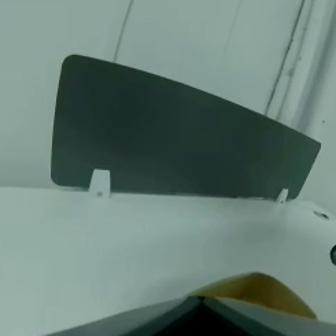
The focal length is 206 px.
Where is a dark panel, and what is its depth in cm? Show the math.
Position in the image: (173, 140)
Endpoints: (179, 194), (192, 87)
Apparent size = sqrt((192 - 179)**2 + (194 - 87)**2) = 108 px
Physical size ~ 24.0 cm
Depth = focal length * physical size / apparent size = 206 * 24.0 / 108 = 45.8 cm
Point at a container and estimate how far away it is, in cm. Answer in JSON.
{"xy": [257, 291], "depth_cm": 25.7}
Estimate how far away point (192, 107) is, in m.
0.401
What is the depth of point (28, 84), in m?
0.317
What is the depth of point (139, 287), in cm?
24.0
